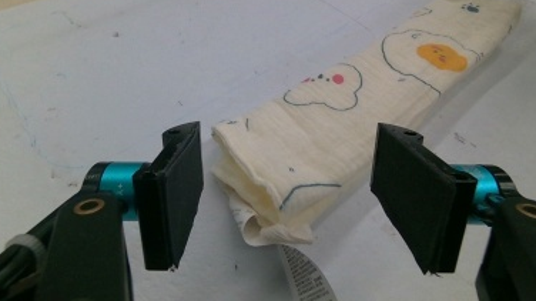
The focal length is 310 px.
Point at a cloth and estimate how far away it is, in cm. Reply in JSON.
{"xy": [297, 146], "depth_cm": 17.6}
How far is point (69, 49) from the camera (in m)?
0.251
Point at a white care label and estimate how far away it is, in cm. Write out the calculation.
Location: (310, 284)
Endpoints: (288, 278), (318, 269)
Apparent span = √((318 − 288)² + (278 − 269)²) = 31 px
Physical span ≈ 1.6 cm
Distance = focal length × physical span / apparent span = 310 × 1.6 / 31 = 16.0 cm
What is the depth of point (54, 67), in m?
0.237
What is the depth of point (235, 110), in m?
0.223
